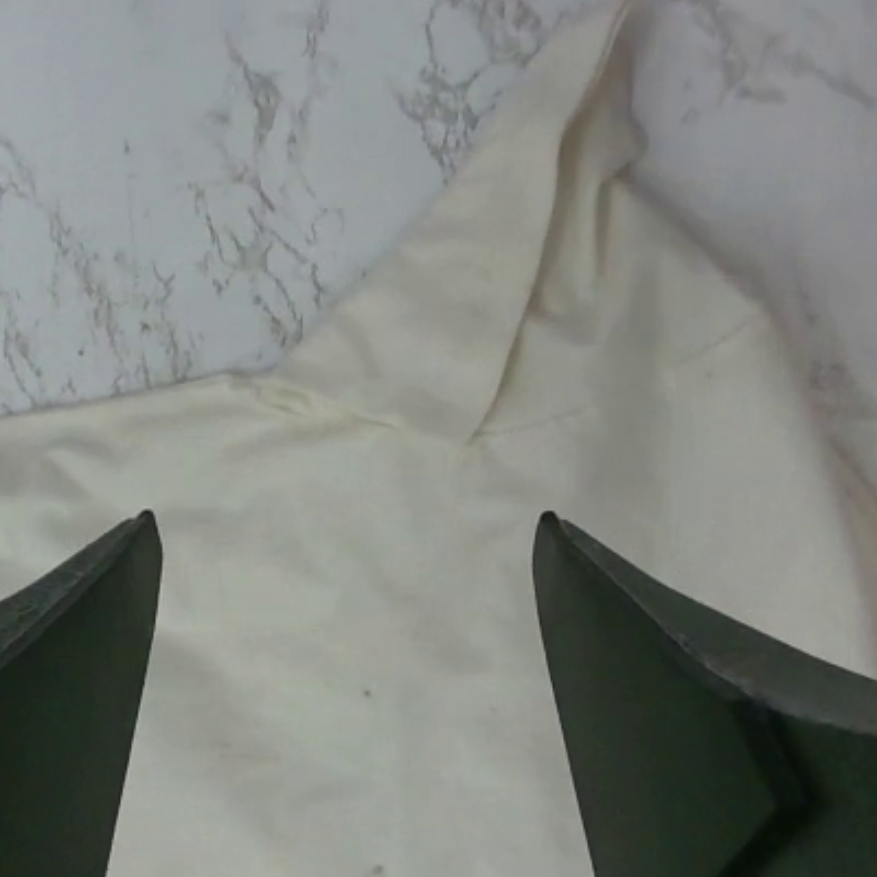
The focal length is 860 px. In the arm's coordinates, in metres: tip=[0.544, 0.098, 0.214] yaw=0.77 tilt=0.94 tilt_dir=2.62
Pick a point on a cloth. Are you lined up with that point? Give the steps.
Cloth: pixel (351, 770)
Spot straight below the gripper: (526, 484)
Error right in the picture: about -0.075 m
Error up in the picture: about -0.121 m
Picture right, in the arm's axes = (cos(yaw), sin(yaw)) = (cos(0.77), sin(0.77)) = (0.718, 0.696)
Picture up, in the arm's axes = (-sin(yaw), cos(yaw)) = (-0.696, 0.718)
Move = error right * picture right + error up * picture up = -0.075 * (0.718, 0.696) + (-0.121) * (-0.696, 0.718) = (0.030, -0.139) m
Target = tip + move = (0.544, 0.098) + (0.030, -0.139) = (0.574, -0.041) m
Distance to move = sqrt(0.030^2 + (-0.139)^2) = 0.142 m
Lined up (within 0.02 m)? 0.142 >= 0.02, so no
